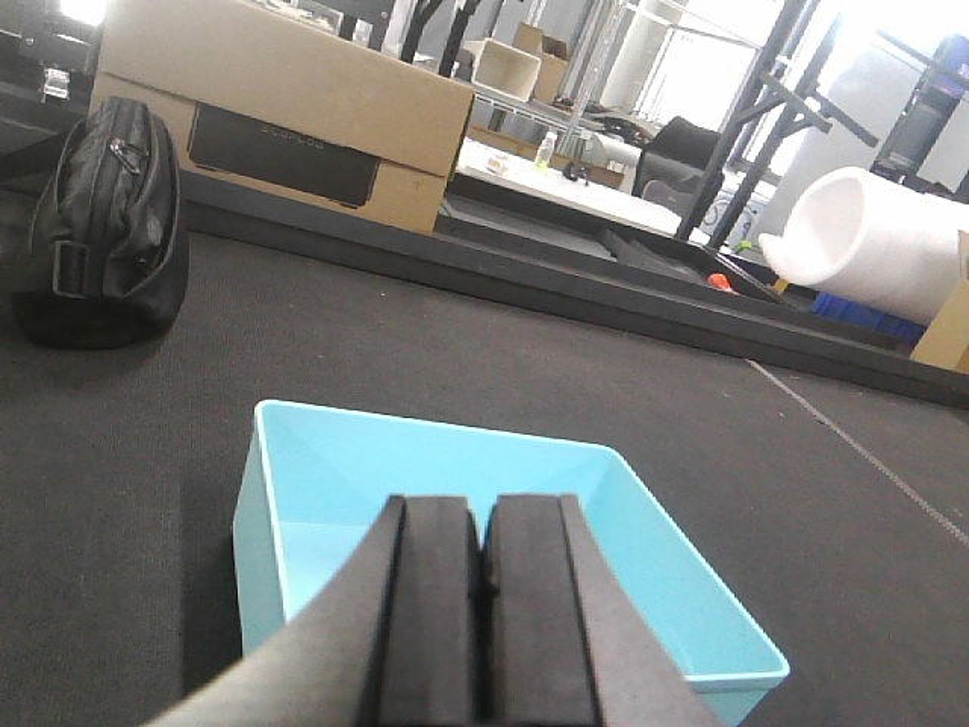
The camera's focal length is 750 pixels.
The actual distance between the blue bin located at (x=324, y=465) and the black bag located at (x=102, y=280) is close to 10.6 in.
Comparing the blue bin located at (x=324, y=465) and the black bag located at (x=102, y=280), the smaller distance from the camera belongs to the blue bin.
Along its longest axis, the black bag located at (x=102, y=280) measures 9.7 in.
